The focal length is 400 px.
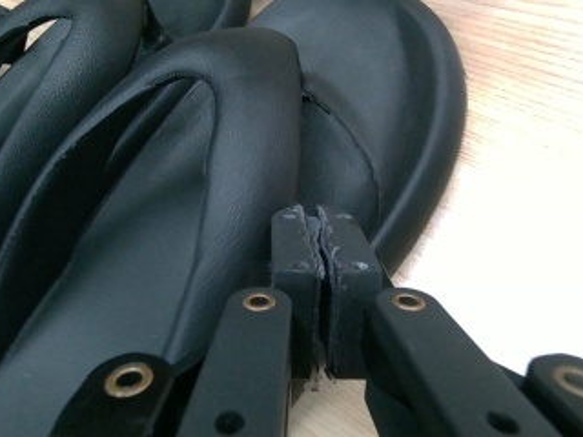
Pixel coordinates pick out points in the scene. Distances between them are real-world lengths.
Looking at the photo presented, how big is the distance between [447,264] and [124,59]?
14.4 centimetres

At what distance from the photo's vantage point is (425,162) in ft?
0.420

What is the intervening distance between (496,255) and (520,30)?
94mm

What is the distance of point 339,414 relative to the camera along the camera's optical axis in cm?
13.0

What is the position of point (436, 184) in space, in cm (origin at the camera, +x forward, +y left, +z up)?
(13.6, -4.9, 1.1)

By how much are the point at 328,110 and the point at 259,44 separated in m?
0.052

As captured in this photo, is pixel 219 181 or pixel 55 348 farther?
pixel 55 348

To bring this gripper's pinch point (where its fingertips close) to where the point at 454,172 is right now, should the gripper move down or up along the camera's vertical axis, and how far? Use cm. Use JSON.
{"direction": "up", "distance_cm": 2.3}

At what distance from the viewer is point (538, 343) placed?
0.401ft

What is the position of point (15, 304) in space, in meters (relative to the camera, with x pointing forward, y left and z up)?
(0.149, 0.107, -0.034)

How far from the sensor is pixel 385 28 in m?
0.167

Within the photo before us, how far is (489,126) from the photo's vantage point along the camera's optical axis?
0.150 metres

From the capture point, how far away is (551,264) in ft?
0.422

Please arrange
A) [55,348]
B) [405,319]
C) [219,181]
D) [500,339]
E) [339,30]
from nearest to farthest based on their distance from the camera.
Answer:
[405,319] → [219,181] → [500,339] → [55,348] → [339,30]

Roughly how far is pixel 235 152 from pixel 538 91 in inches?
4.83

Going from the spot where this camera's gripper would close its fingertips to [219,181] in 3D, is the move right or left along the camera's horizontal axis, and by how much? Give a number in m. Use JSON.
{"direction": "left", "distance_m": 0.022}

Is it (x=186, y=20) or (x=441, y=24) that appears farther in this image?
(x=186, y=20)

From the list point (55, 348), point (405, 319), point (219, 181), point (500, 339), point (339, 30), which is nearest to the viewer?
point (405, 319)

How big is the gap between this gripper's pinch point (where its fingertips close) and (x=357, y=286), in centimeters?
3.8

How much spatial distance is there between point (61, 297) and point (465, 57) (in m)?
0.192

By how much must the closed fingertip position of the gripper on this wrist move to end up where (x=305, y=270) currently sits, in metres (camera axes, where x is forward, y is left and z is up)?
(-0.037, 0.002, -0.003)

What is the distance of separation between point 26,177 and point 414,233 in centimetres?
13.5

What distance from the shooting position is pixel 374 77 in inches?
6.38

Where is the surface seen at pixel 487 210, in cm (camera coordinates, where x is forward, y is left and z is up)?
(14.0, -6.8, 0.3)

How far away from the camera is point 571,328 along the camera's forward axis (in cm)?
12.1

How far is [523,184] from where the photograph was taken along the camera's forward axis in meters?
0.139

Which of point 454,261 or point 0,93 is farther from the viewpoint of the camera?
point 0,93
